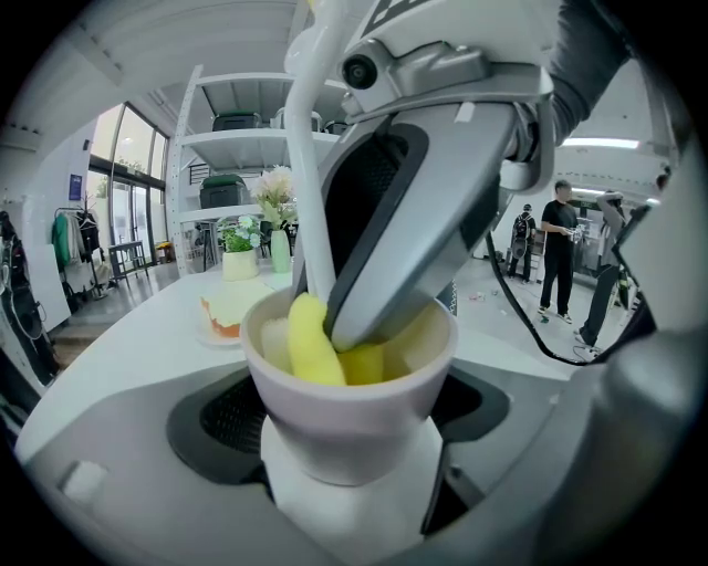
| white cup pixel | (356, 429) |
| the point at (257, 145) distance from the point at (242, 275) | 88 centimetres. |
